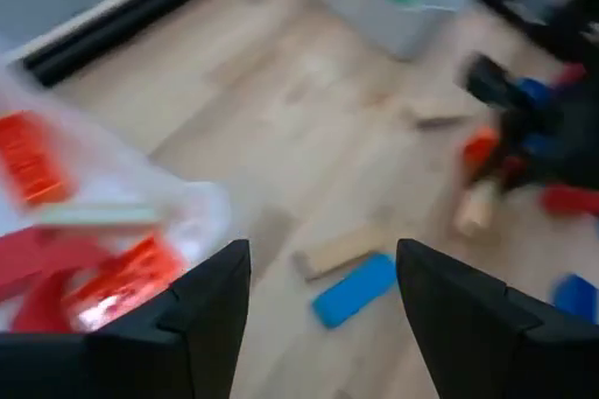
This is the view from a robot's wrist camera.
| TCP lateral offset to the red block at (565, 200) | 29 centimeters to the right |
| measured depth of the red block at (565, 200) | 40 centimeters |
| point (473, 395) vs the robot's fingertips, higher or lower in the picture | lower |
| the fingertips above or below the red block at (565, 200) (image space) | below |
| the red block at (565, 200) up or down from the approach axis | down |
